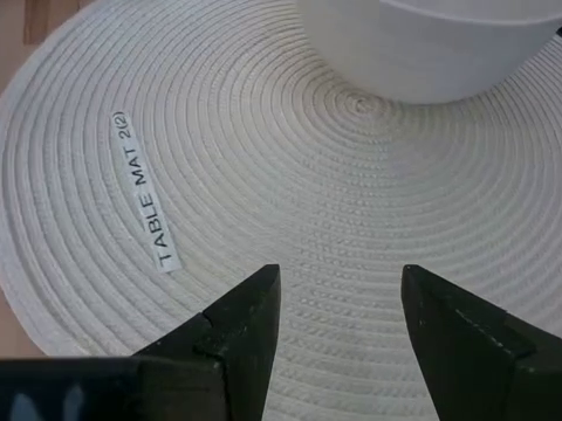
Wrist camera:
Who's farther from the camera here, point (114, 80) or the bowl seen at (433, 42)?
(A) the bowl seen at (433, 42)
(B) point (114, 80)
Answer: (B)
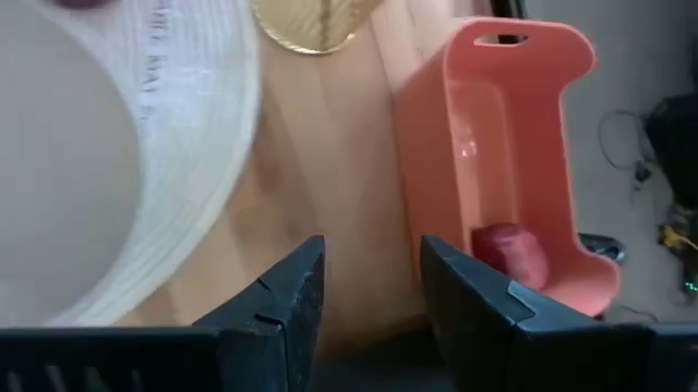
Who's farther from the camera here, the small dark-red fruit seen at (507, 249) or the pink tray seen at (492, 142)?
(A) the pink tray
(B) the small dark-red fruit
Answer: (A)
